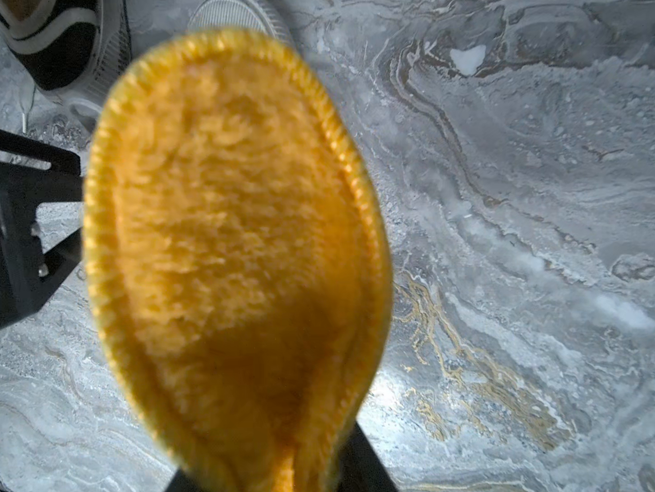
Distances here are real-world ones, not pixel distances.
The estimated distance from point 520,162 to point 601,33 is 83 mm.
Looking at point 73,307 and point 407,59, the camera sits closer to point 407,59.
The actual distance between point 0,256 and point 486,355 is close to 295 mm.
In camera coordinates, point 0,256 has a depth of 122 mm.
The distance from the camera to point 24,259 comes out to 130 mm.
Seen from the camera, point 486,355 lies at a depth of 233 mm.
As far as I can tell, point 601,33 is 218 mm from the camera.
